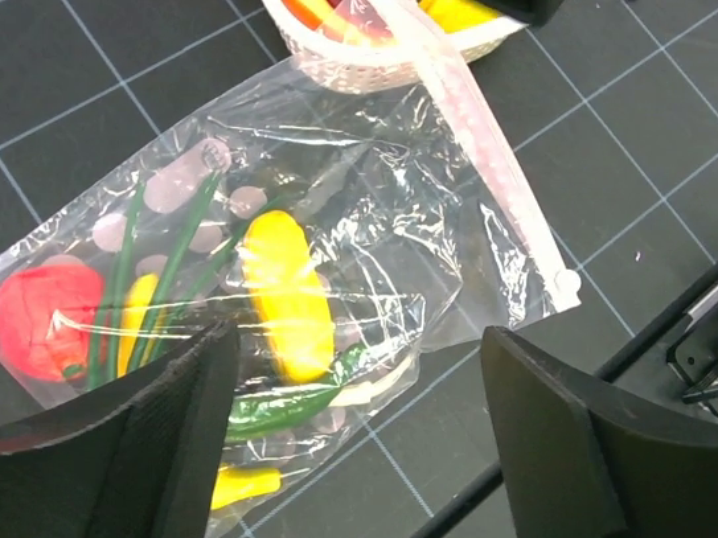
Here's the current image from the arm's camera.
Of pixel (x=583, y=508) and pixel (x=483, y=432), which has the smaller depth? Tell me briefly.
I'd say pixel (x=583, y=508).
distance from camera to pixel (x=37, y=161)? I need it in m. Tell me briefly.
Pixel (x=37, y=161) sits about 0.379m away.
From this vantage point, how far off is pixel (x=579, y=294)? I need it in m. Tell me briefly.
0.407m from the camera.
From pixel (x=583, y=508), how far is pixel (x=131, y=230)? I need it in m. Tell me briefly.
I get 0.346m.
Give the depth of pixel (x=258, y=345) relative to the camera. I need it in m. Tell me briefly.
Close to 0.344m.
Estimate how far from the lens pixel (x=131, y=230) is. I need it in m. Tell me briefly.
Somewhere near 0.361m.
What distance is there between pixel (x=579, y=294) and pixel (x=37, y=161)? I need it in m. Tell me briefly.
approx 0.421m
How far from the camera would you say pixel (x=168, y=526) is? I need it in m. Tell me briefly.
Looks like 0.096m.
